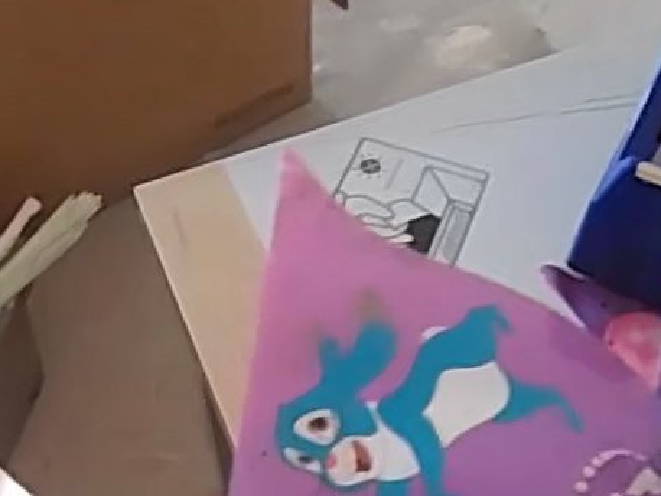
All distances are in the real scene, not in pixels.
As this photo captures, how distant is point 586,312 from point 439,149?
145 millimetres

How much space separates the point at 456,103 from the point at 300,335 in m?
0.215

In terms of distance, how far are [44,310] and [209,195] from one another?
52.4cm

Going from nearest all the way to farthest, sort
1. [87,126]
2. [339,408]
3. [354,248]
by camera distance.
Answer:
[339,408], [354,248], [87,126]

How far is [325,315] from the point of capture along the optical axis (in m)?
0.588

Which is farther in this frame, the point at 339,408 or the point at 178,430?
the point at 178,430

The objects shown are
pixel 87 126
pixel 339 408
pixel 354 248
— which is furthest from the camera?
pixel 87 126

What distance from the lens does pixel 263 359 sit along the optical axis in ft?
1.869

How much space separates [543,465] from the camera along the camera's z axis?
1.779 feet

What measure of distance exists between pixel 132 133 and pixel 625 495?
24.33 inches

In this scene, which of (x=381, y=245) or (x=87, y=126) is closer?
(x=381, y=245)

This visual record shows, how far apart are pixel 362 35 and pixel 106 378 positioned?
0.623 metres

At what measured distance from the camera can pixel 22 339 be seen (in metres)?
0.937

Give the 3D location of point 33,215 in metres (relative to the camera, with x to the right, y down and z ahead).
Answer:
(-0.278, -0.030, 0.906)

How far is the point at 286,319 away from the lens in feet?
1.922

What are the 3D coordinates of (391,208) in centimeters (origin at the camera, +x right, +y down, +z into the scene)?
(3.9, -2.6, 64.9)

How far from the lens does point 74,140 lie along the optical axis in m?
0.976

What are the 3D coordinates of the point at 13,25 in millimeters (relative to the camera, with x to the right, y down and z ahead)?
(-291, -205, 883)

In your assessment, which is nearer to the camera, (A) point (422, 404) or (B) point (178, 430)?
(A) point (422, 404)

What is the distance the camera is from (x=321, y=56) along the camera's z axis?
54.09 inches

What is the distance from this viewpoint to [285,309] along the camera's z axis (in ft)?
1.935

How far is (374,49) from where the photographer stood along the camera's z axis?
139.8cm

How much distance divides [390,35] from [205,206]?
808 mm
